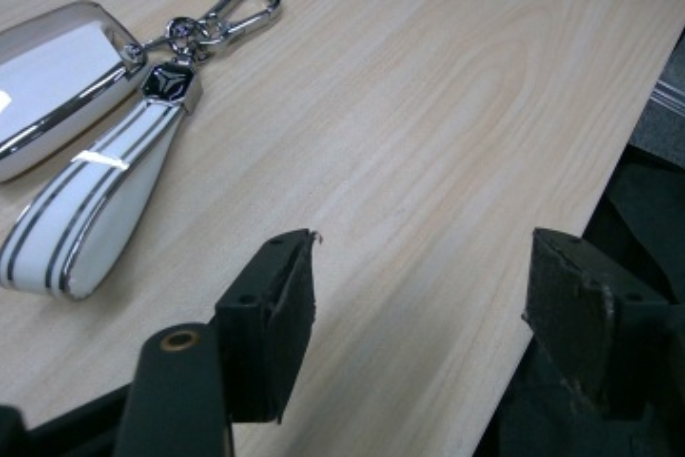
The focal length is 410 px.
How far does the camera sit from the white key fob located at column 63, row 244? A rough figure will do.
approx. 0.11 m
